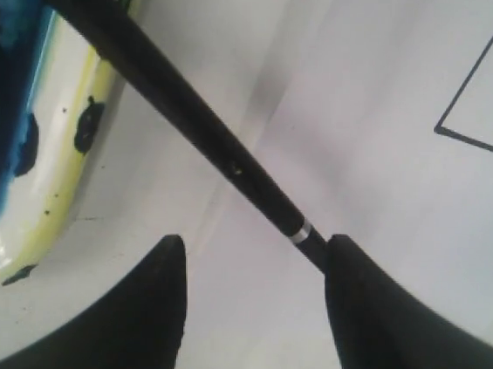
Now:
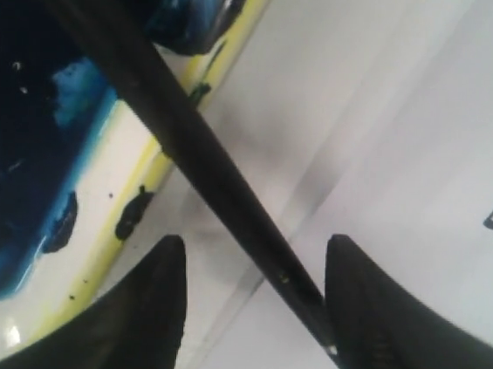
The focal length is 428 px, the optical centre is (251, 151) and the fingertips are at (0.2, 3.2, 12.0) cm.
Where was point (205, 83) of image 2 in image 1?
out of view
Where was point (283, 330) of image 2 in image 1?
[264, 240]
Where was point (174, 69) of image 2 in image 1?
out of view
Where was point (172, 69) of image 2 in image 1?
out of view
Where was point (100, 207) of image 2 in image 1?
[56, 123]
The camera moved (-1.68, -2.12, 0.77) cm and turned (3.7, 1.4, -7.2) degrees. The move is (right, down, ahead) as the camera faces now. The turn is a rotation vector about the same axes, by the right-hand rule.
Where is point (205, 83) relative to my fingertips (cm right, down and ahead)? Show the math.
In image 1: out of view, so can't triangulate
Depth ≈ 10.1 cm
Right of the camera = (x - centre x) × depth / focal length = (205 - 251) × 10.1 / 428 = -1.1 cm
Down from the camera = (y - centre y) × depth / focal length = (83 - 151) × 10.1 / 428 = -1.6 cm
Offset = (right, down, depth) - fingertips = (-1.1, -1.6, 10.1) - (0.2, 3.2, 12.0) = (-1.3, -4.8, -1.9) cm
Between the fingers? no
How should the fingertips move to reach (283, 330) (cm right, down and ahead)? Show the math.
In image 1: (264, 240)
Lens distortion: small
Corrected for the turn = (264, 240) rotated by (-3.7, -1.4, 7.2) degrees = (240, 269)
Parallax in y = 269 - 330 = -61 px
Pixels from centre = 269 - 151 = 118 px
Depth = (focal length × move down - pixels from centre × move ahead) / parallax = (428 × (-2.12) - 118 × 0.77) / (-61) = (-907.36 - 90.86) / (-61) = -998.22 / (-61) = 16.4 cm
Right of the camera = (x - centre x) × depth / focal length = (283 - 251) × 16.4 / 428 = 1.2 cm
Down from the camera = (y - centre y) × depth / focal length = (330 - 151) × 16.4 / 428 = 6.9 cm
Offset = (right, down, depth) - fingertips = (1.2, 6.9, 16.4) - (0.2, 3.2, 12.0) = (1.0, 3.7, 4.4) cm
Between the fingers? no
